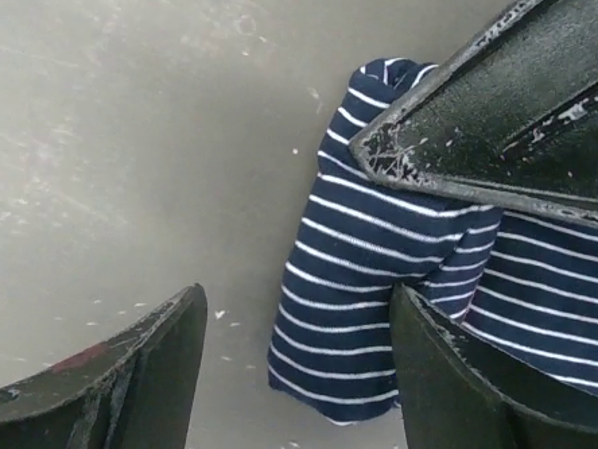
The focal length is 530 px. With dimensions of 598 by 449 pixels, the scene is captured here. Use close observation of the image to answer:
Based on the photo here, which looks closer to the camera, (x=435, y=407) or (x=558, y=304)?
(x=435, y=407)

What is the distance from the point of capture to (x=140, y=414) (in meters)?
0.090

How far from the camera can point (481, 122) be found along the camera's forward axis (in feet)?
0.373

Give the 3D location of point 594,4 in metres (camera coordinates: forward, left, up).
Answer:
(0.096, -0.055, 0.041)

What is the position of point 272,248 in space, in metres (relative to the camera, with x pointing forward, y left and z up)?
(0.161, 0.008, -0.007)

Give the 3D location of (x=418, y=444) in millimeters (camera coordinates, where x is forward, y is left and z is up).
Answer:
(111, -25, -47)

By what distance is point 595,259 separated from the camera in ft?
0.526

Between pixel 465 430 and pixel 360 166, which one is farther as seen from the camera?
pixel 360 166

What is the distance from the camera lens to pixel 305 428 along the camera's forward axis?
0.589 ft

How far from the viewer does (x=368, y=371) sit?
0.147 metres

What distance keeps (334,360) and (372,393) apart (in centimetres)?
1.5

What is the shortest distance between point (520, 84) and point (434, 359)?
5.8cm

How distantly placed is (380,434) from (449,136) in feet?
0.381

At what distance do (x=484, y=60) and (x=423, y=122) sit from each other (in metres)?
0.019

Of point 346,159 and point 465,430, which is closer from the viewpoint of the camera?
point 465,430

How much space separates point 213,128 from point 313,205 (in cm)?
3.6

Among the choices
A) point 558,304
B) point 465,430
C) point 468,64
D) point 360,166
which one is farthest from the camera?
point 558,304

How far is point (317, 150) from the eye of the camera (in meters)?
0.156

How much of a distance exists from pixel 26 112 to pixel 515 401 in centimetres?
13.3

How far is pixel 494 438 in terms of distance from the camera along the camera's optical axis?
0.223ft

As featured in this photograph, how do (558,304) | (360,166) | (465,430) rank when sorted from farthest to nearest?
(558,304) → (360,166) → (465,430)

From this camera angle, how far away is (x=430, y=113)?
119mm

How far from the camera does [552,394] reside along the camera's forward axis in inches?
2.99
